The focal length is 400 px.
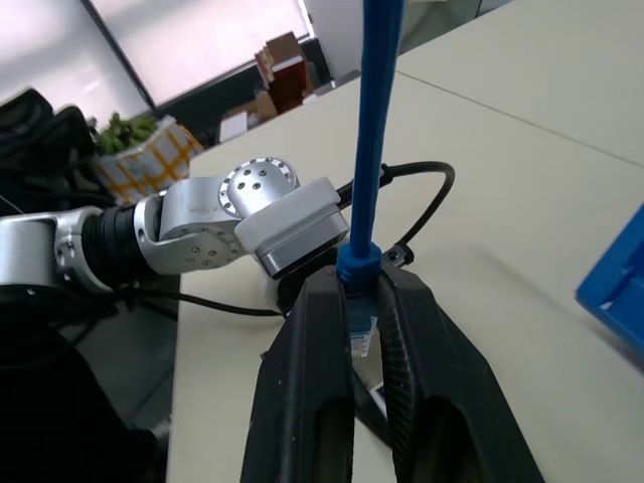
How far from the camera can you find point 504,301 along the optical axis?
0.879 feet

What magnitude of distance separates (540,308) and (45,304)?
335 millimetres

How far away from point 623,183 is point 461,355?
0.328 m

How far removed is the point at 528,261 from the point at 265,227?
0.203 m

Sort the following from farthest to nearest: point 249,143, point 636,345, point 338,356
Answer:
point 249,143, point 636,345, point 338,356

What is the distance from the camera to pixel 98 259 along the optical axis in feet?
0.917

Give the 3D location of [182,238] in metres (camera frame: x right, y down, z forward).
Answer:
(-0.092, -0.002, 0.271)

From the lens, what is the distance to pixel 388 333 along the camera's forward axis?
0.076 m

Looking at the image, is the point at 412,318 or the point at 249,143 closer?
the point at 412,318

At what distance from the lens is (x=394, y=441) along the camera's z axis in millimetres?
71

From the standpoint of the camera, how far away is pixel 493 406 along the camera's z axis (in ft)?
0.200

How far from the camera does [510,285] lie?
27.6cm

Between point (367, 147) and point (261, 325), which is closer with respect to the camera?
point (367, 147)

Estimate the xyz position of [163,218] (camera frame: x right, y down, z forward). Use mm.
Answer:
(-108, -16, 277)

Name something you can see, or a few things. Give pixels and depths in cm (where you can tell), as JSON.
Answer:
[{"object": "blue cable", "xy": [372, 120]}, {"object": "light-blue plug", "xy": [360, 326], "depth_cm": 10.0}]

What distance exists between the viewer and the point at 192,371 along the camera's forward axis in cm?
33.4

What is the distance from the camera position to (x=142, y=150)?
1.576 meters

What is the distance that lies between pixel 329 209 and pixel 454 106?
38.2 centimetres
